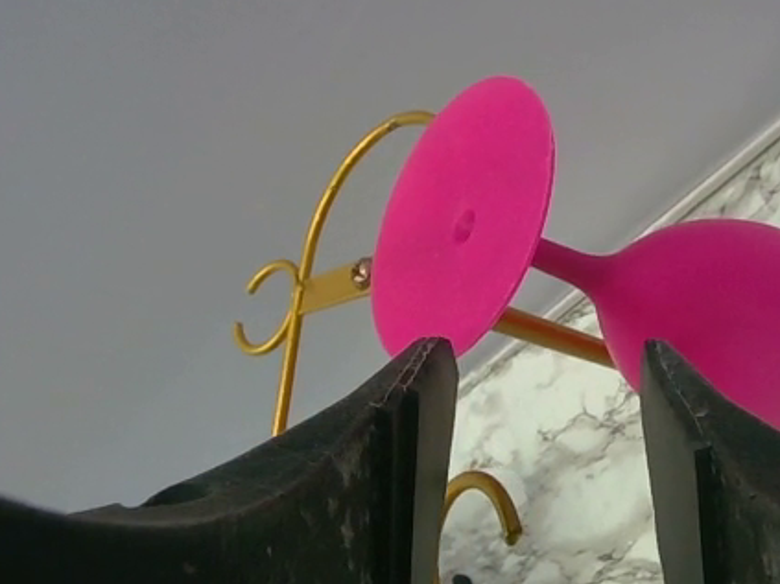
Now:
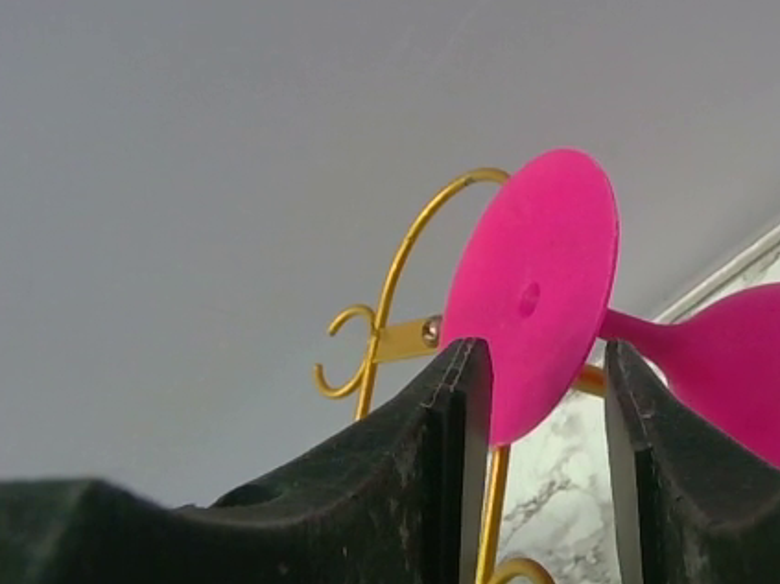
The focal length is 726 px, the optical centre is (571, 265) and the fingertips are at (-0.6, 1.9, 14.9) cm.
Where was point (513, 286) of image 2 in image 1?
[447, 215]
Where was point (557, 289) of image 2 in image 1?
[492, 215]
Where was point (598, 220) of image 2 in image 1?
[533, 145]
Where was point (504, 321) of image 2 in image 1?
[438, 250]
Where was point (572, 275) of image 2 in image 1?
[507, 201]
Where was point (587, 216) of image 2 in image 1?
[522, 142]
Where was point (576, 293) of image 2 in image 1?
[511, 219]
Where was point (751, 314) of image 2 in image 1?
[682, 248]
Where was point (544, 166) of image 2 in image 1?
[477, 95]
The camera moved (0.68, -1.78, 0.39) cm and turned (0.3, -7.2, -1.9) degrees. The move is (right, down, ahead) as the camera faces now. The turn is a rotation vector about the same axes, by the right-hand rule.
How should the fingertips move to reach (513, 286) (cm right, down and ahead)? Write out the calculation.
Match in image 1: (447, 215)
Lens distortion: small
Corrected for the turn = (447, 215) rotated by (-0.3, 7.2, 1.9) degrees = (541, 217)
Shift in y = 217 - 286 = -69 px
Pixels from centre = 217 - 265 = -48 px
Depth = (focal length * move down - pixels from centre * move ahead) / shift = (726 * (-1.78) - (-48) * 0.39) / (-69) = (-1292.28 - (-18.72)) / (-69) = -1273.56 / (-69) = 18.5 cm
Right of the camera = (x - centre x) * depth / focal length = (513 - 571) * 18.5 / 726 = -1.5 cm
Down from the camera = (y - centre y) * depth / focal length = (286 - 265) * 18.5 / 726 = 0.5 cm
Offset = (right, down, depth) - fingertips = (-1.5, 0.5, 18.5) - (-0.6, 1.9, 14.9) = (-0.9, -1.4, 3.6) cm
Is that point where the fingertips would close? no
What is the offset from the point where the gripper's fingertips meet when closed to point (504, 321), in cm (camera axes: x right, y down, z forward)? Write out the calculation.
Match in image 1: (438, 250)
Lens distortion: small
Corrected for the turn = (438, 250) rotated by (-0.3, 7.2, 1.9) degrees = (531, 251)
Shift in y = 251 - 321 = -70 px
Pixels from centre = 251 - 265 = -14 px
Depth = (focal length * move down - pixels from centre * move ahead) / shift = (726 * (-1.78) - (-14) * 0.39) / (-70) = (-1292.28 - (-5.46)) / (-70) = -1286.82 / (-70) = 18.4 cm
Right of the camera = (x - centre x) * depth / focal length = (504 - 571) * 18.4 / 726 = -1.7 cm
Down from the camera = (y - centre y) * depth / focal length = (321 - 265) * 18.4 / 726 = 1.4 cm
Offset = (right, down, depth) - fingertips = (-1.7, 1.4, 18.4) - (-0.6, 1.9, 14.9) = (-1.1, -0.5, 3.5) cm
Is that point where the fingertips would close? no
